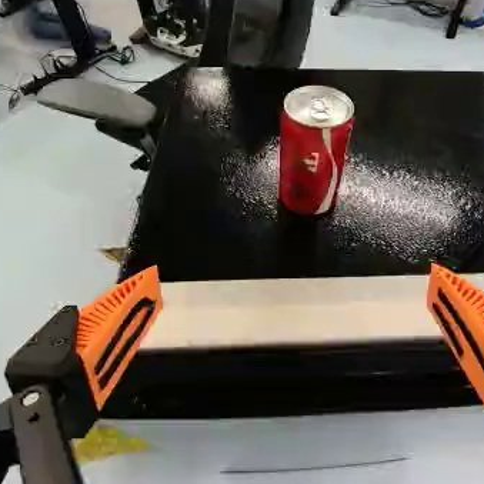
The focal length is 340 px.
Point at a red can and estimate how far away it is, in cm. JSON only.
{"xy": [316, 122], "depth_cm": 26.5}
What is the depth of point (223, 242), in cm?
31.3
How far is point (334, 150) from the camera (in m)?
0.285
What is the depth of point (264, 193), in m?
0.352
